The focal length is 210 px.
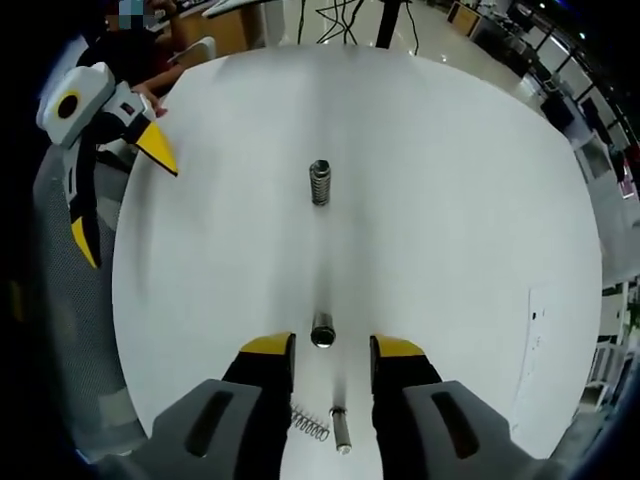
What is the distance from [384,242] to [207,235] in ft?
0.560

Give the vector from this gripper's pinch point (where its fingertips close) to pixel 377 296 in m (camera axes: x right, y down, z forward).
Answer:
(0.039, -0.016, 0.055)

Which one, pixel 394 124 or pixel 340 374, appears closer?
pixel 340 374

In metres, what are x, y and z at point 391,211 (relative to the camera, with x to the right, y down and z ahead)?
(0.061, -0.032, 0.196)

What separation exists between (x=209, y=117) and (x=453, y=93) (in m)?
0.388

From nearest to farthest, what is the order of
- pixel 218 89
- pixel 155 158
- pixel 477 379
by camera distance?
pixel 155 158 < pixel 477 379 < pixel 218 89

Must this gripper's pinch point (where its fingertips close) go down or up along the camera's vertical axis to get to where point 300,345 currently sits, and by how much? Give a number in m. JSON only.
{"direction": "down", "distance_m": 0.027}

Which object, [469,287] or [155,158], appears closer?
[155,158]

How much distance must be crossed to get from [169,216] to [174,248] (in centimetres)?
3.9

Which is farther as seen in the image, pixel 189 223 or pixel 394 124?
pixel 394 124

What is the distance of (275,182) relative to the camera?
0.197 metres

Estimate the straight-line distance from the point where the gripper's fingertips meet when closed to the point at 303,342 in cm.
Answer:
5.6

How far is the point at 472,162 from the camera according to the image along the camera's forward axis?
0.712 ft

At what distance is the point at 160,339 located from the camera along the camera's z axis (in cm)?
15.9

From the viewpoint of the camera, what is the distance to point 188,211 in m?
0.188

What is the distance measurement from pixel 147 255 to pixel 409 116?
36.3 centimetres

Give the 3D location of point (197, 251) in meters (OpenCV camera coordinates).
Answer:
(-0.129, 0.007, 0.180)

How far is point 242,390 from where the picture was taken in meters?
0.056

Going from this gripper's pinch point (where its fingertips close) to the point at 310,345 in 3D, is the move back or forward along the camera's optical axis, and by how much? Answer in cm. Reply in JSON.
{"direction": "forward", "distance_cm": 4.4}

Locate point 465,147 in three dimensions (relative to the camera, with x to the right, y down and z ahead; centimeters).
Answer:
(18.6, -13.2, 22.2)

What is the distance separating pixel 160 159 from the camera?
0.343ft

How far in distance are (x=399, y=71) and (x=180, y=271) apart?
41.8 cm

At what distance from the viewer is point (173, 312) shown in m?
0.167

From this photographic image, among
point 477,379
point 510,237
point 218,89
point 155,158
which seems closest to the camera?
point 155,158

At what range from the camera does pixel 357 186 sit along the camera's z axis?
200mm

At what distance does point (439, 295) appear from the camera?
0.183 metres

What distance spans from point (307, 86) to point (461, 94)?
272 millimetres
